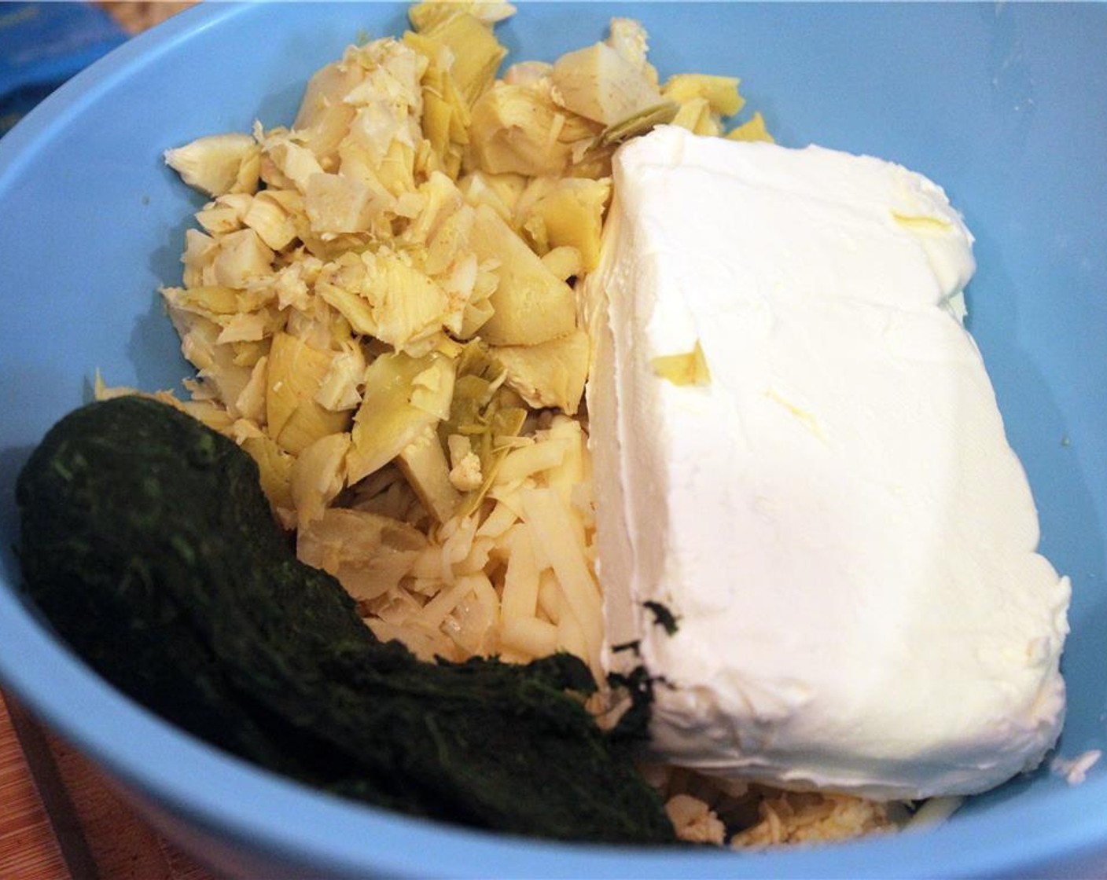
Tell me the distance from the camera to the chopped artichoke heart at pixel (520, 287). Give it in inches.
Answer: 10.5
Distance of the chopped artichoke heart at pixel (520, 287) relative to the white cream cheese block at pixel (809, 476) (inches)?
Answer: 2.5
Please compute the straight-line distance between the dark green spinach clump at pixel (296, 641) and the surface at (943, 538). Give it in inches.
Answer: 3.8
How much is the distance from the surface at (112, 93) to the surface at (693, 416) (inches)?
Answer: 4.6
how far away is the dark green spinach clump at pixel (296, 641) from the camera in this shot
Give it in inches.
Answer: 8.6
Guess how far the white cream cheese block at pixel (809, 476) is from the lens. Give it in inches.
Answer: 9.2
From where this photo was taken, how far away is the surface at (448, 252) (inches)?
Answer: 10.4
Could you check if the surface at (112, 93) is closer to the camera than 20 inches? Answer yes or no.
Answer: yes
